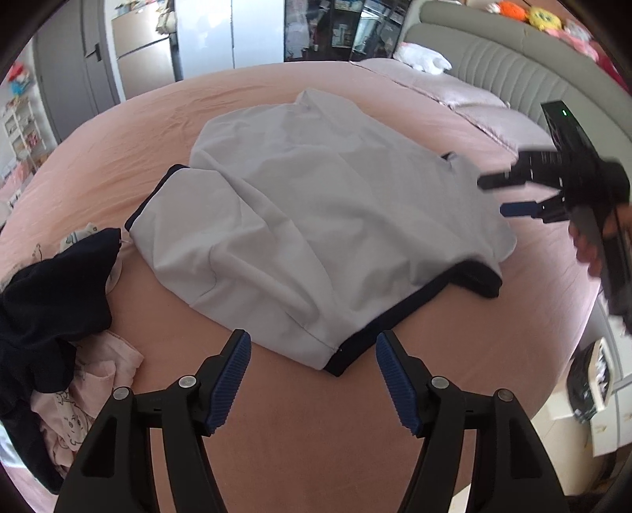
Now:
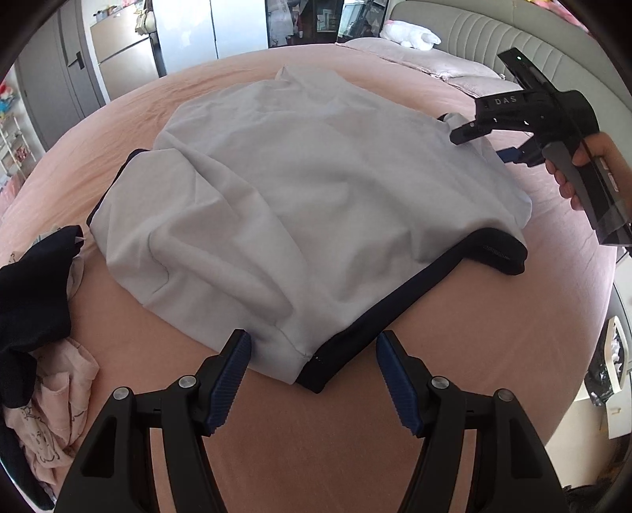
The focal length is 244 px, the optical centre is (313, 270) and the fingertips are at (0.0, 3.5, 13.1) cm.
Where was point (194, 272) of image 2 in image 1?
[244, 284]
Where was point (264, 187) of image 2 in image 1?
[295, 216]
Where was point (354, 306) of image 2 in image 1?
[365, 315]
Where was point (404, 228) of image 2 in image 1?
[405, 258]
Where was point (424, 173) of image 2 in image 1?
[424, 214]
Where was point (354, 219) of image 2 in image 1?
[367, 249]
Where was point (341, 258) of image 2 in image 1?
[356, 279]
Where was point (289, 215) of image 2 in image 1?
[316, 242]
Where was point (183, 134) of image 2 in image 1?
[217, 154]
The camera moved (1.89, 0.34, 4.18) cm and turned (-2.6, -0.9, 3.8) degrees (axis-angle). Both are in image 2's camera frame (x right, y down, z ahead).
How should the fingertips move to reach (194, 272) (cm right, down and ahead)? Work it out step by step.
Match in image 1: (244, 284)
Lens distortion: too large to triangulate
Estimated depth ≈ 11.7 cm
Right of the camera ≈ -6.2 cm
Down from the camera ≈ 0.1 cm
From the fingertips = (right, down, depth) - fingertips = (-6.2, 0.1, 11.7) - (0.0, 3.5, 13.1) = (-6.2, -3.4, -1.4) cm
Would closing now pinch that exact spot? no
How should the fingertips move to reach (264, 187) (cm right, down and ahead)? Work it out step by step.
Match in image 1: (295, 216)
Lens distortion: too large to triangulate
Estimated depth ≈ 15.3 cm
Right of the camera ≈ -3.3 cm
Down from the camera ≈ -5.5 cm
From the fingertips = (right, down, depth) - fingertips = (-3.3, -5.5, 15.3) - (0.0, 3.5, 13.1) = (-3.3, -9.0, 2.2) cm
Would closing now pinch that exact spot? no
